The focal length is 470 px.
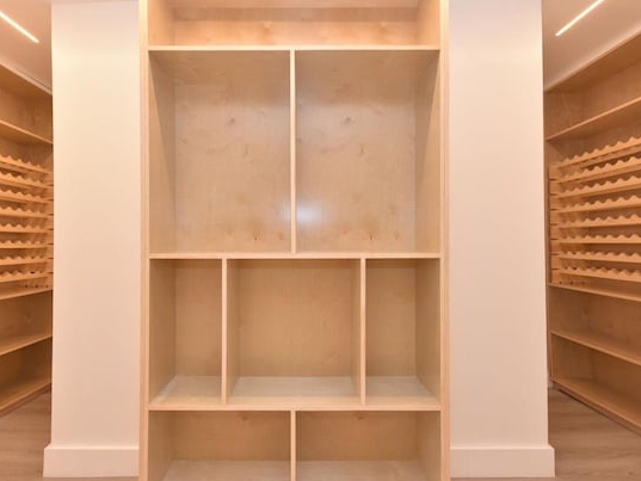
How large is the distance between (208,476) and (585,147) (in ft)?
12.8

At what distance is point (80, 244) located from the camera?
244cm

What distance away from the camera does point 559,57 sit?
136 inches

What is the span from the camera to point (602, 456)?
275 centimetres

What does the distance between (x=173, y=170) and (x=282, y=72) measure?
66 cm

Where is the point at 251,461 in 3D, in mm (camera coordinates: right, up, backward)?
(-320, -1016, -2141)

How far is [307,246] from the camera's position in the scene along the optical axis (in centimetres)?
217

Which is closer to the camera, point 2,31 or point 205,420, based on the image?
point 205,420

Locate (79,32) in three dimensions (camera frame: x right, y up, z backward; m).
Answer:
(-1.29, 1.11, -2.43)

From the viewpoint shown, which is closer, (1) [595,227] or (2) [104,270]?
(2) [104,270]

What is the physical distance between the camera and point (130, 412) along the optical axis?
2.44m

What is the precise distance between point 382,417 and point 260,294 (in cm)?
80

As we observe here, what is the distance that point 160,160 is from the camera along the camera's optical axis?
74.8 inches

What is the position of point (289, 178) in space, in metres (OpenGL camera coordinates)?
(-0.15, 0.29, -2.16)

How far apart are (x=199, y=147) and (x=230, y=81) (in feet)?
1.09

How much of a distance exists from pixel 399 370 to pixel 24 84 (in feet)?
11.5

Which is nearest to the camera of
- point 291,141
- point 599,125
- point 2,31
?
point 291,141

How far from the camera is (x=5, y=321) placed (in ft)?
12.4

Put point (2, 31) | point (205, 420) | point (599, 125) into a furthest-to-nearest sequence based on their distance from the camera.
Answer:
point (599, 125) > point (2, 31) > point (205, 420)

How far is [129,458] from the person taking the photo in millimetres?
2433

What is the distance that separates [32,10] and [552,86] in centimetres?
374

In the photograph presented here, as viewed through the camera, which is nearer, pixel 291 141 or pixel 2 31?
pixel 291 141

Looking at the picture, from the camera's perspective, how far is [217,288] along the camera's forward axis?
84.8 inches
